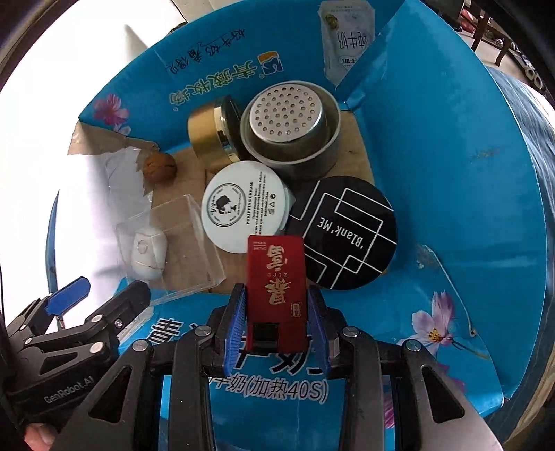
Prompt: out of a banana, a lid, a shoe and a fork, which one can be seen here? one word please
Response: lid

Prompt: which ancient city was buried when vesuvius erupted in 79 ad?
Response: pompeii

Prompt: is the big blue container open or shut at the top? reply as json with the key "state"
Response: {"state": "open"}

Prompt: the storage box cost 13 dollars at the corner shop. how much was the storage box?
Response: the storage box cost 13 dollars.

Prompt: Going by depth from the camera, is the gold jar at pixel x=207, y=133 the nearer one relative to the blue cardboard box at pixel x=451, y=173? True or false?
Response: False.

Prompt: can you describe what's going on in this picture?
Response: a black gripper is reaching into a blue container with flowers and writing printed on it, with its fingers at a small red item with gold characters. around it are some round jars or lids, a metal tin with a holey top and a clear plastic box.

Prompt: How far into the scene is the white cream jar at pixel x=244, y=205, counting from the camera? (in millimetres)
Response: Depth: 146 mm.

